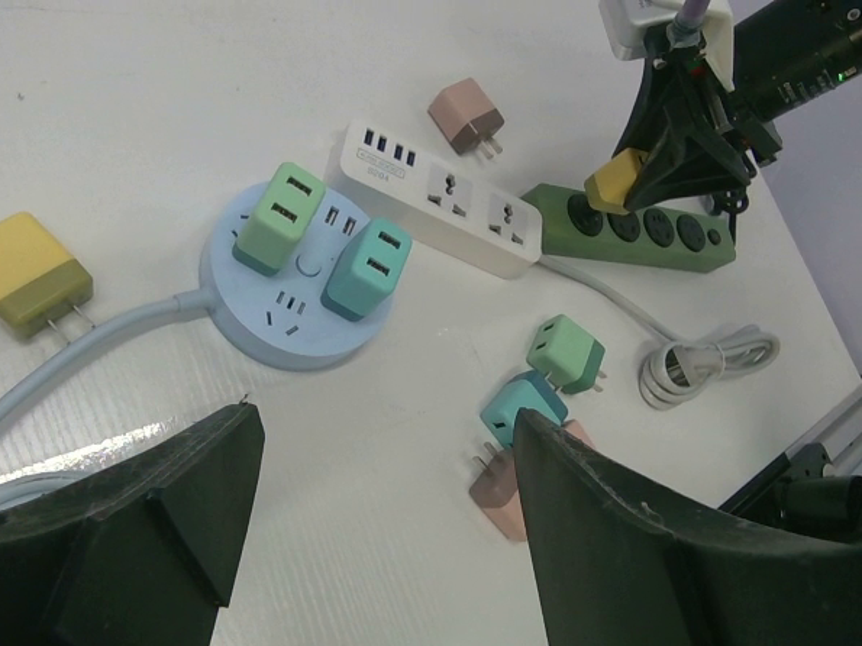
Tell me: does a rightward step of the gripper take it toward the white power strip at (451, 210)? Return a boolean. True
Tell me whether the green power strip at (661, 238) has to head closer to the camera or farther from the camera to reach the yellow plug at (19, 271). Closer
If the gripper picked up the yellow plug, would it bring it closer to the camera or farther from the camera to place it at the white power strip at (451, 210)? Farther
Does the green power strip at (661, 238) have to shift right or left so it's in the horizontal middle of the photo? Left
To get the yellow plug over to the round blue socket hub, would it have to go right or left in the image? Right
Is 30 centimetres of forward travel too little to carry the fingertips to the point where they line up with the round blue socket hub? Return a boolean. False
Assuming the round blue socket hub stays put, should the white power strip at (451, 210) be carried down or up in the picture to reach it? Down
